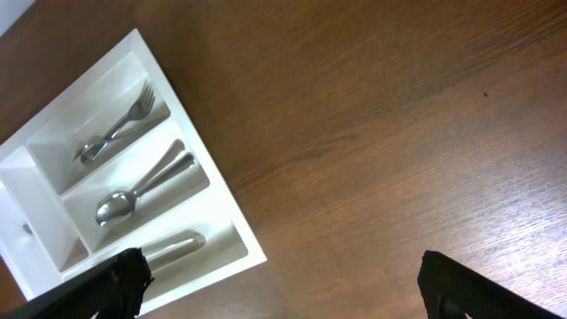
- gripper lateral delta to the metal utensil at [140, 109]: left 20.9 cm
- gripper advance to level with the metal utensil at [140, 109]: 33.9 cm
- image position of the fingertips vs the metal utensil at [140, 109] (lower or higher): lower
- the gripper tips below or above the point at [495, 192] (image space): below
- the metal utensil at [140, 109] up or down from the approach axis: down
